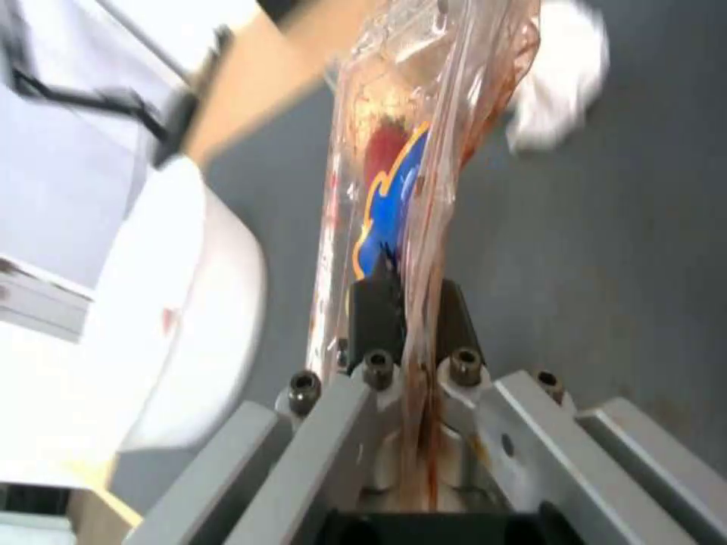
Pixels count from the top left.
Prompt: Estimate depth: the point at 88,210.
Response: The z-distance from the camera to the point at 88,210 is 0.975 m.

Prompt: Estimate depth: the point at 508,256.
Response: The z-distance from the camera to the point at 508,256 is 0.218 m.

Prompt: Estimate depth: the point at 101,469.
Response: The z-distance from the camera to the point at 101,469 is 0.500 m.

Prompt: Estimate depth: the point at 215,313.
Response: The z-distance from the camera to the point at 215,313 is 0.312 m.

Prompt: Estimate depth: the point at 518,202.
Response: The z-distance from the camera to the point at 518,202 is 0.225 m.

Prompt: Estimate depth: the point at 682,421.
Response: The z-distance from the camera to the point at 682,421 is 0.150 m.

